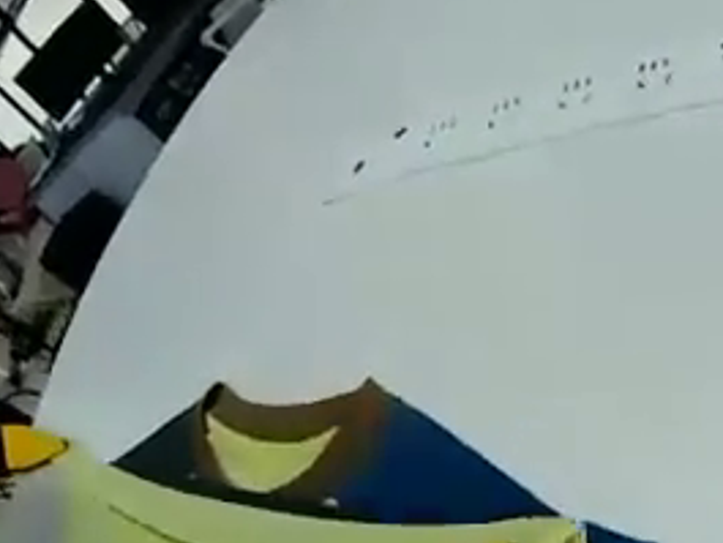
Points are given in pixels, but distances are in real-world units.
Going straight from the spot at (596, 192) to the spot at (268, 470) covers 19 cm.
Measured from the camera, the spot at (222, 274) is 41 cm away.
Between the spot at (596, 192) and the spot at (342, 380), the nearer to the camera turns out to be the spot at (596, 192).
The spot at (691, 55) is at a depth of 23 cm.
